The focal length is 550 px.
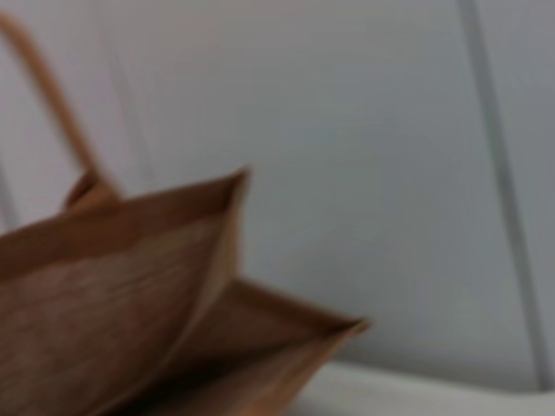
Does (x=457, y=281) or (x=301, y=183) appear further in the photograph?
(x=301, y=183)

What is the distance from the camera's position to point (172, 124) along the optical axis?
62.0 centimetres

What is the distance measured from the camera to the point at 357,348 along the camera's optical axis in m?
0.522

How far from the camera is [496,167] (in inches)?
14.87

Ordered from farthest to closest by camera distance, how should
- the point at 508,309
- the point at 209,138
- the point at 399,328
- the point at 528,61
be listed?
the point at 209,138 > the point at 399,328 > the point at 508,309 > the point at 528,61

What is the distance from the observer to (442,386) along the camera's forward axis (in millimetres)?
415

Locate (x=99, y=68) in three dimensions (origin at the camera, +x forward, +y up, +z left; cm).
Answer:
(68.7, 17.2, 21.8)

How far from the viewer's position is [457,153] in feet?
1.291

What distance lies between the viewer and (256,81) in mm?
511

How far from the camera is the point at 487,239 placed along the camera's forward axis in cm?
40.0

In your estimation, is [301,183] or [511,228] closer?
[511,228]

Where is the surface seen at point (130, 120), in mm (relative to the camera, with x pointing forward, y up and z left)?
(678, 107, 179)

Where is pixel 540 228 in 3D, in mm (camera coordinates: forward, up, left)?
(370, -13, -176)

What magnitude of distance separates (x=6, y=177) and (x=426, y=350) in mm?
596

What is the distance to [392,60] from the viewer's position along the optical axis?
1.331 feet

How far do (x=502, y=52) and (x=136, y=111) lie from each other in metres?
0.440

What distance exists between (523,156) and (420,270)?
129 mm

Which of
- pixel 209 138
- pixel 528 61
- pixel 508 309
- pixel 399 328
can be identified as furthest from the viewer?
pixel 209 138

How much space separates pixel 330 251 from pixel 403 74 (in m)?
0.183

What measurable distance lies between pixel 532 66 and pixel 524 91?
0.052 feet

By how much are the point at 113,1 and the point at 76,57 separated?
10.8 centimetres

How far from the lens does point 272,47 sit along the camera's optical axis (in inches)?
19.03
